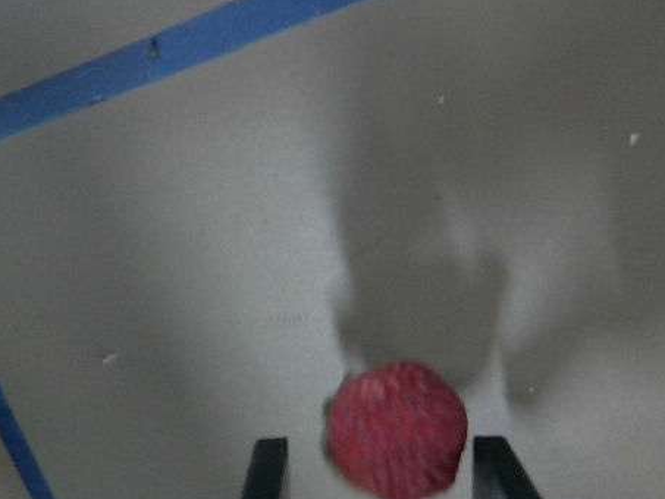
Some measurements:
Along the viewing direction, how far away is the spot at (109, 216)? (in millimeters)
182
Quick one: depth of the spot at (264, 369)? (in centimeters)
18.5
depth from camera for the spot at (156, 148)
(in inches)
6.7
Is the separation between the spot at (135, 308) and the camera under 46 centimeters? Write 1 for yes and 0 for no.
1
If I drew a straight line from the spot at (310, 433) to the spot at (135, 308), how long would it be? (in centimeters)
5.9
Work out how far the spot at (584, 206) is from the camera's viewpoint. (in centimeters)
14.7
